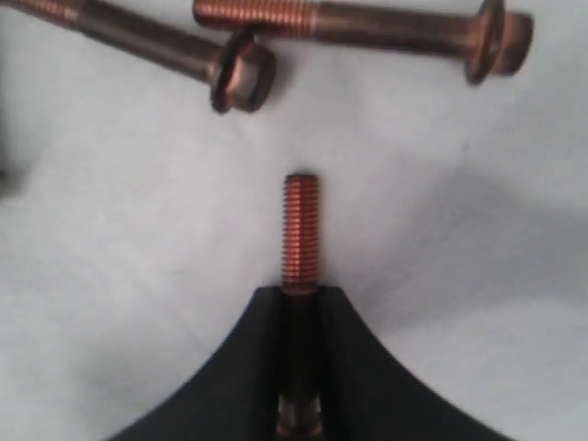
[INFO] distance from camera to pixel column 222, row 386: 2.9 inches.
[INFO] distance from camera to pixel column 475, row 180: 4.4 inches.
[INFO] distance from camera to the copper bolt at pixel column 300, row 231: 4.4 inches.
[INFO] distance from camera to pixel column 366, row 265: 4.7 inches.
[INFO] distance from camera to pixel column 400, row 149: 4.5 inches.
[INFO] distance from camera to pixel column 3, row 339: 5.2 inches.
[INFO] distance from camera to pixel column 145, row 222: 4.9 inches.
